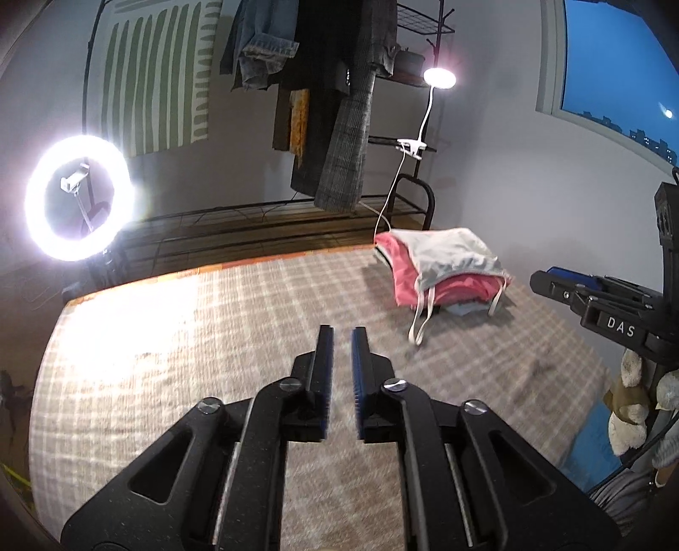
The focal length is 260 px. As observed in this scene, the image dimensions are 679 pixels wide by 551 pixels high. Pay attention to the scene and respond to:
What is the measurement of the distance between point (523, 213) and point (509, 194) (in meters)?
0.128

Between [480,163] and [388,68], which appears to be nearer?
[388,68]

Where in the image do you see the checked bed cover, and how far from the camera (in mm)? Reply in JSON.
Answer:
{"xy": [212, 340], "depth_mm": 372}

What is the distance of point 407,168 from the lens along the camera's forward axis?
177.8 centimetres

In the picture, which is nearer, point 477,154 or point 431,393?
point 431,393

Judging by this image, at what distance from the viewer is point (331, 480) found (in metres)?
0.218

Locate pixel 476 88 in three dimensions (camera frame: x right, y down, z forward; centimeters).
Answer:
(77.3, -101.7, 106.8)

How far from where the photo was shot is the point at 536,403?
0.294 m

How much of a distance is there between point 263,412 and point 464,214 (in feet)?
5.213

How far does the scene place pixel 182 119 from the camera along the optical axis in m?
0.649

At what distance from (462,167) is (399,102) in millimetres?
599

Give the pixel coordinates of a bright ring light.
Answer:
(79, 197)

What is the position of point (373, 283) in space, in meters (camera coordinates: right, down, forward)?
(0.069, 0.032, 0.540)

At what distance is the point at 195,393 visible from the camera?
0.944 ft

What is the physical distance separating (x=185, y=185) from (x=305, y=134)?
884 millimetres

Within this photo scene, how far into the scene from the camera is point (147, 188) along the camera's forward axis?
114.5cm

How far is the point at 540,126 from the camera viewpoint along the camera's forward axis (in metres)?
0.807

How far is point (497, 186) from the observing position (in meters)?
1.148

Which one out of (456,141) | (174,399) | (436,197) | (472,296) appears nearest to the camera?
(174,399)

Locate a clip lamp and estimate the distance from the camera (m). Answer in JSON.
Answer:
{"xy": [439, 79], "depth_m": 0.662}
